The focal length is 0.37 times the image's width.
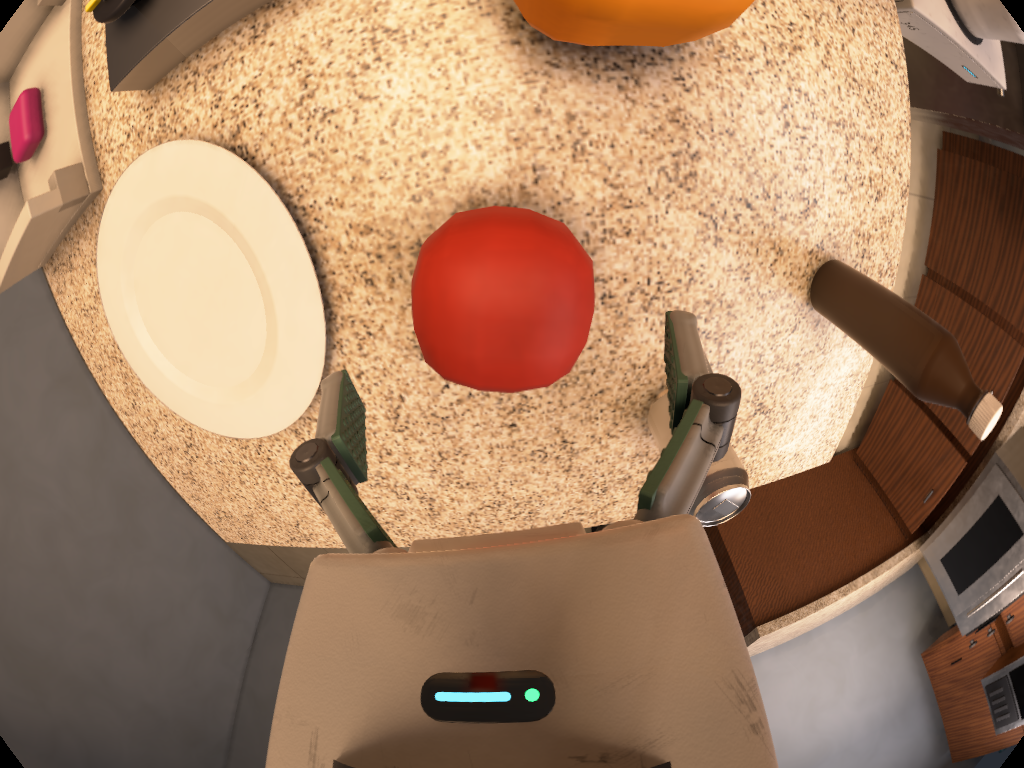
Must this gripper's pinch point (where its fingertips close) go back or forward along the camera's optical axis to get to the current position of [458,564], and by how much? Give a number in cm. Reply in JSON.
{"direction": "back", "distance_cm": 10.0}

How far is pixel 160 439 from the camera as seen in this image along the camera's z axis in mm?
371

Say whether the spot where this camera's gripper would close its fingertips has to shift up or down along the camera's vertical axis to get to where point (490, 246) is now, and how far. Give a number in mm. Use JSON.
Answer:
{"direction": "up", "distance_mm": 56}

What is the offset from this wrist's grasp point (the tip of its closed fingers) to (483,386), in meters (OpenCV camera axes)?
(-0.013, 0.011, 0.053)

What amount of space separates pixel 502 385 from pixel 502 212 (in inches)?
3.73

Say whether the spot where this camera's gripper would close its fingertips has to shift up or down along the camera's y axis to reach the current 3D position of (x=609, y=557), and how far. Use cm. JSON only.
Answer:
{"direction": "down", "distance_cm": 3.7}

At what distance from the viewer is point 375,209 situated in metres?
0.240

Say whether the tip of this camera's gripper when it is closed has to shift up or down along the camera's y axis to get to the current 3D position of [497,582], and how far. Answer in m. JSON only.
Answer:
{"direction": "down", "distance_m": 0.041}

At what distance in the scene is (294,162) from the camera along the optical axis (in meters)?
0.211

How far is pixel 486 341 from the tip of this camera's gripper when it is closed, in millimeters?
29

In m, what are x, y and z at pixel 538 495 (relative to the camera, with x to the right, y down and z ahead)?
(0.031, 0.131, 0.426)

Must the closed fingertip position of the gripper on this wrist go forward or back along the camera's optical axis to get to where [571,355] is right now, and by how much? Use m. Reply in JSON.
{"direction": "forward", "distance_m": 0.047}

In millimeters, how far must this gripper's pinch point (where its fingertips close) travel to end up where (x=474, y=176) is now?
154

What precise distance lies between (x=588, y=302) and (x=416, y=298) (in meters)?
0.091

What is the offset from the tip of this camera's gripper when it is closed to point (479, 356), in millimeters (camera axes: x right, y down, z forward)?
(-13, -5, 30)

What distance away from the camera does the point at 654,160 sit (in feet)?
0.732

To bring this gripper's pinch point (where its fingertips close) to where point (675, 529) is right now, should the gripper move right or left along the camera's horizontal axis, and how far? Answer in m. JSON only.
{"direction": "right", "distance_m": 0.030}

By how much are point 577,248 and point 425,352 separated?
0.333 feet

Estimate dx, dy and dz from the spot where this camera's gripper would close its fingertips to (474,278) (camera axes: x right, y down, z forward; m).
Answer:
(-0.015, -0.040, 0.012)

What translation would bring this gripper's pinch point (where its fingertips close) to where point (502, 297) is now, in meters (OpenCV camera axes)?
(-0.001, -0.031, 0.015)
